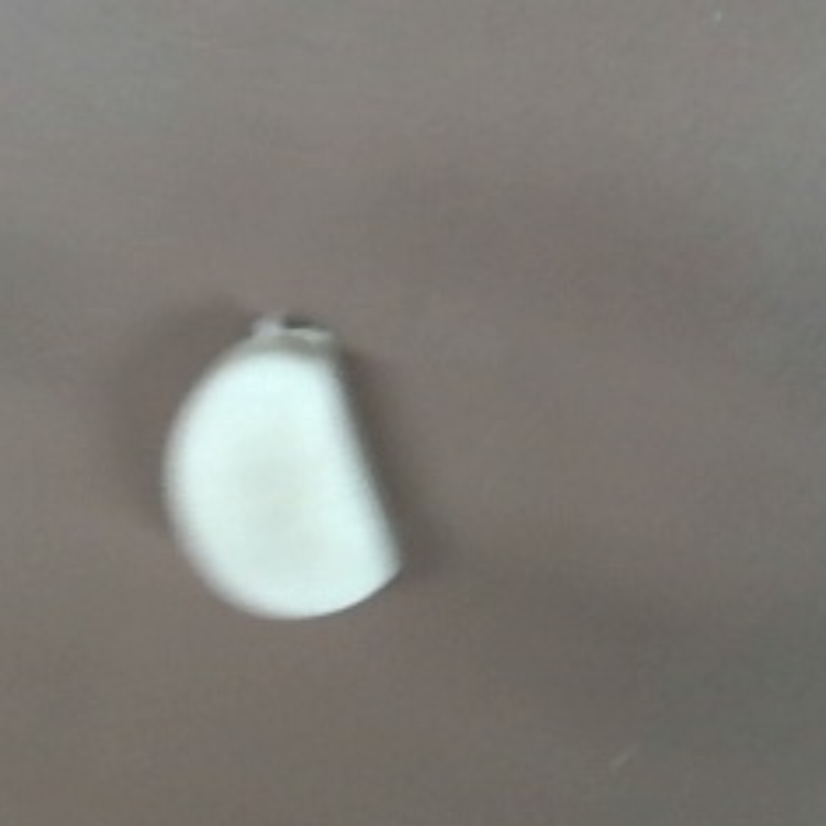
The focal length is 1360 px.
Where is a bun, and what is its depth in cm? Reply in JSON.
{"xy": [281, 484], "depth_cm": 31.2}
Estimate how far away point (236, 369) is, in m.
0.31
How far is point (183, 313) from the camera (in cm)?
32.9
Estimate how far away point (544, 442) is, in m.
0.34
